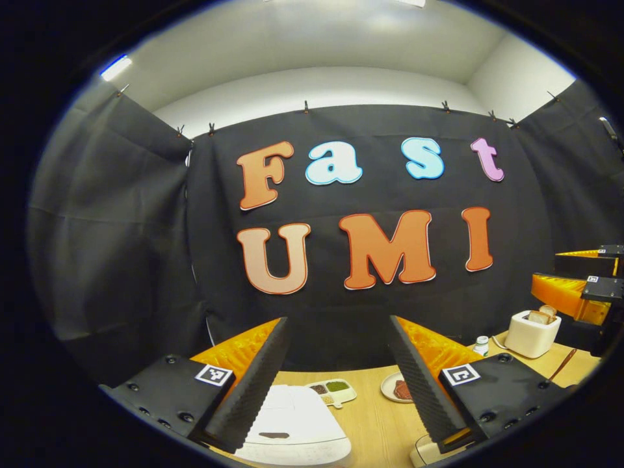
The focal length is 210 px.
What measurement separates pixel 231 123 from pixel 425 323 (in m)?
1.55

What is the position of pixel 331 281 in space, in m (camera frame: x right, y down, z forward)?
(0.072, 0.203, 0.754)

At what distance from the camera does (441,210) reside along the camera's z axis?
26.93 inches

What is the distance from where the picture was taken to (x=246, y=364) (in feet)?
0.27

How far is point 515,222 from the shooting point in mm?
582

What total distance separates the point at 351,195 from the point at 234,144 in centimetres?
70.2

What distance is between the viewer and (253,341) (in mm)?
109

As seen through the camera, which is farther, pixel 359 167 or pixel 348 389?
pixel 359 167

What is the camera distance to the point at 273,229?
83.9 cm

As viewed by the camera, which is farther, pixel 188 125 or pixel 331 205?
pixel 188 125

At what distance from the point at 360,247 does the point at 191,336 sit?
0.89 metres

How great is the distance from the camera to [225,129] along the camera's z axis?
1.00 m

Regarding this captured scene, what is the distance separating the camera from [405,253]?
0.69 meters

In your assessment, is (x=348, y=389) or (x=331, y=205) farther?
(x=331, y=205)

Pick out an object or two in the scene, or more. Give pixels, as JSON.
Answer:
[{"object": "closed rice cooker", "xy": [294, 420]}]

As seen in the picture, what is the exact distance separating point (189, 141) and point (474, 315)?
5.706 ft

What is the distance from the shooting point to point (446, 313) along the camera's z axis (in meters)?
0.61

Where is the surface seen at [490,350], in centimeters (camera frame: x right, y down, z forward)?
(70.0, 53.8, 46.7)
